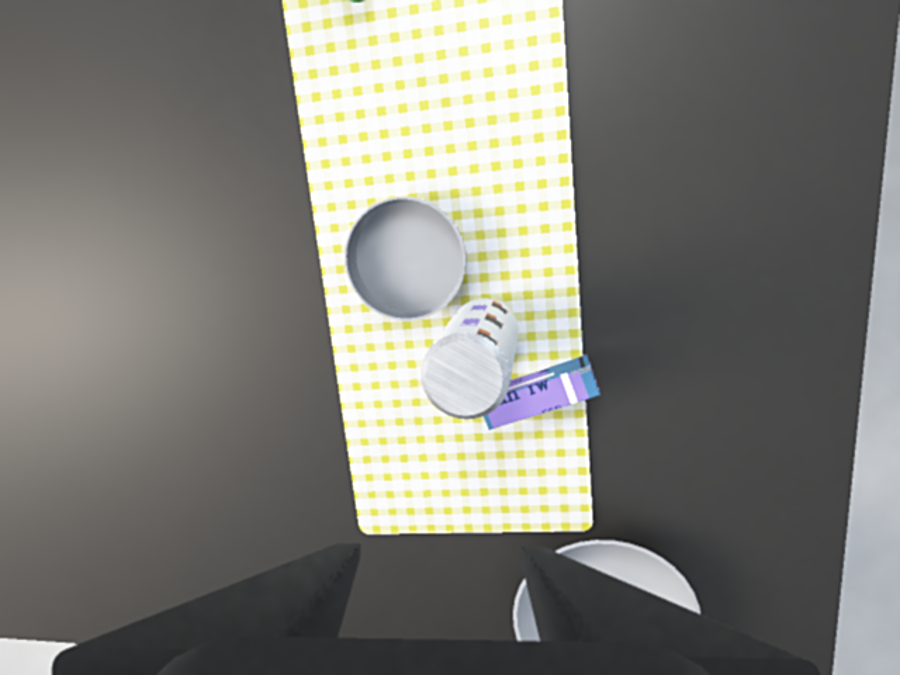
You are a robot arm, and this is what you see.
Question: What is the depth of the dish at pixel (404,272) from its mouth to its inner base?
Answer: 2.0 cm

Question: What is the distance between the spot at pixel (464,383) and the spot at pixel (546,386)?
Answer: 11.5 cm

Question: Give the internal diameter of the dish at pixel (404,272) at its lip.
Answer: 8.9 cm

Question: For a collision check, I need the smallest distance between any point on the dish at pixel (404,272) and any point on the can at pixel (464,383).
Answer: 1.0 cm

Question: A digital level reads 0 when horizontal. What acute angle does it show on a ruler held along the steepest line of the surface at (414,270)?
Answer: 0°

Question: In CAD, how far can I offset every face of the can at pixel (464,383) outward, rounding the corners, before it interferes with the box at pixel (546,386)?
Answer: 1.8 cm

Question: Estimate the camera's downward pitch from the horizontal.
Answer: 75°

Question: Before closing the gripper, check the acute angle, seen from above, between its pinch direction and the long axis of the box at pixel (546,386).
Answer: 23°

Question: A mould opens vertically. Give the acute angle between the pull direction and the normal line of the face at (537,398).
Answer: 0°

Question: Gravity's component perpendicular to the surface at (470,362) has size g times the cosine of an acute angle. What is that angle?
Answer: 0°

